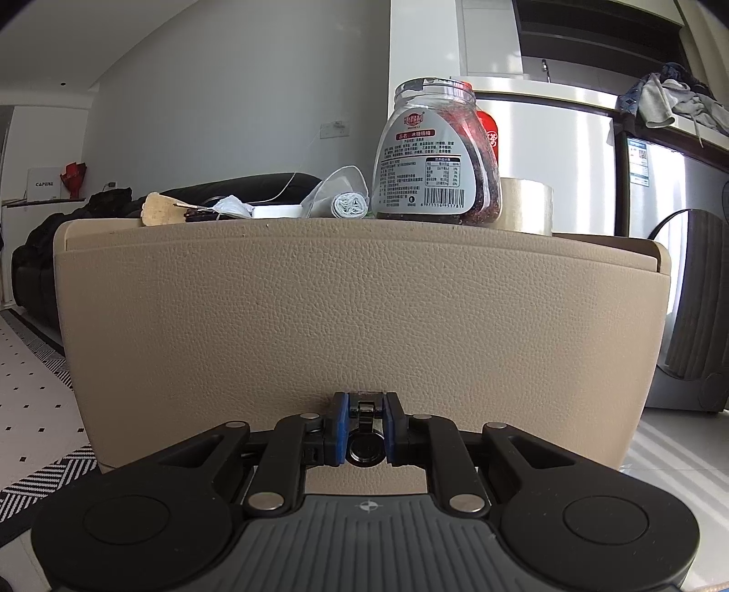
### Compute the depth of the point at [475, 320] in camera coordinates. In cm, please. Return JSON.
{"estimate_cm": 15.8}

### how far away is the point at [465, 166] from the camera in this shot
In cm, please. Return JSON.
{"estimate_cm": 18.6}

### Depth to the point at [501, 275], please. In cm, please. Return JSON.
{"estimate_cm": 15.4}

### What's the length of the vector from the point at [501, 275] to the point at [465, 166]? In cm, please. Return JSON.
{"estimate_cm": 7.9}

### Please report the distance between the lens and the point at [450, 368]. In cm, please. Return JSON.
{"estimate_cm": 16.3}

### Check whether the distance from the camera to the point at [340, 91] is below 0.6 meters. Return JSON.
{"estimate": false}

